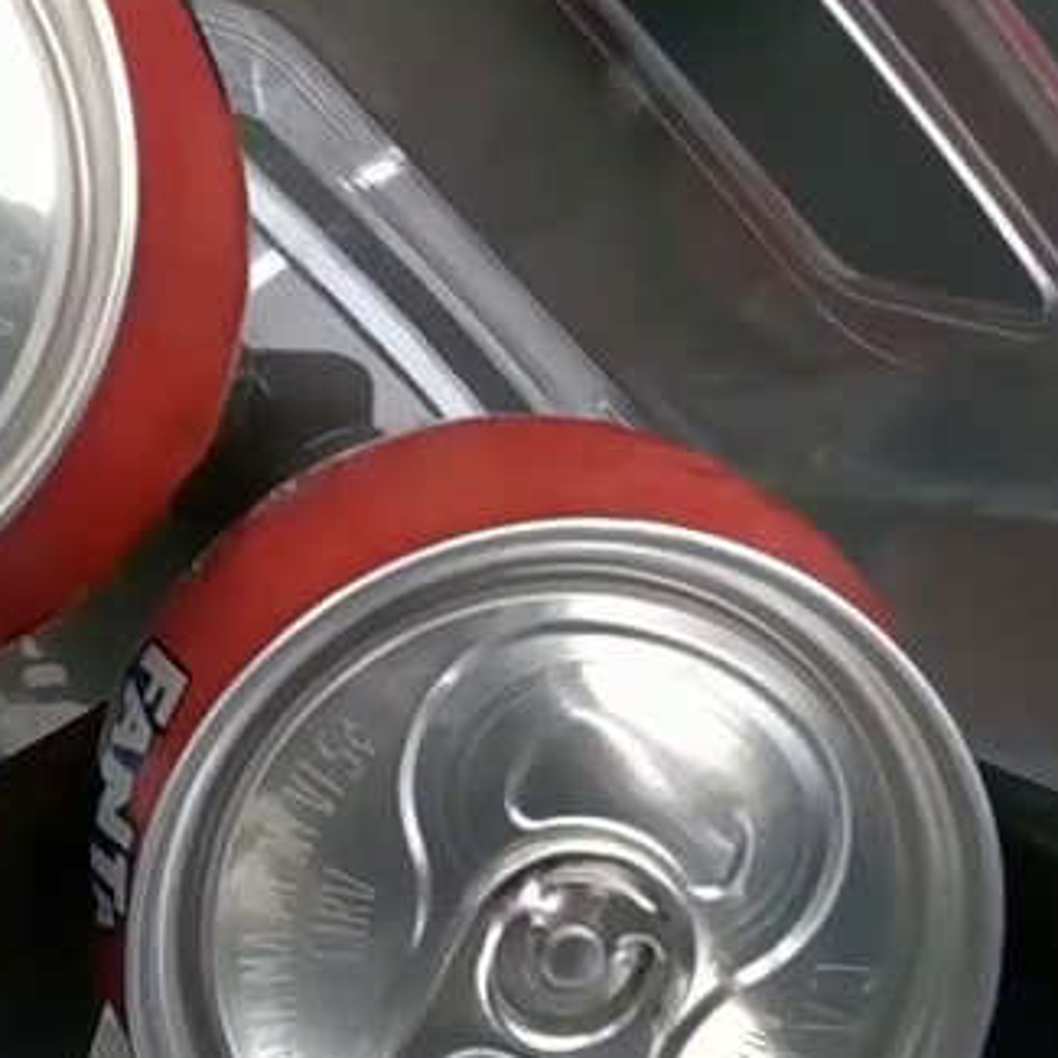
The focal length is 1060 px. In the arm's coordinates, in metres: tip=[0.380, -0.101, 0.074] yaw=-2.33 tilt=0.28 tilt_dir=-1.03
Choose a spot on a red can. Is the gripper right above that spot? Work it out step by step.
Red can: pixel (555, 808)
Spot straight below the gripper: (478, 727)
Error right in the image: about -0.003 m
Error up in the image: about 0.006 m, after correcting for the viewing angle (in raw pixels, the point is below the landing spot)
Image right, in the arm's axes = (cos(yaw), sin(yaw)) = (cos(-2.33), sin(-2.33)) = (-0.688, -0.725)
Image up, in the arm's axes = (-sin(yaw), cos(yaw)) = (0.725, -0.688)
Move = error right * image right + error up * image up = -0.003 * (-0.688, -0.725) + 0.006 * (0.725, -0.688) = (0.006, -0.002) m
New position = tip + move = (0.380, -0.101) + (0.006, -0.002) = (0.386, -0.103) m
Length of the move = sqrt(0.006^2 + (-0.002)^2) = 0.006 m
Lined up (within 0.02 m)? 0.006 < 0.02, so yes
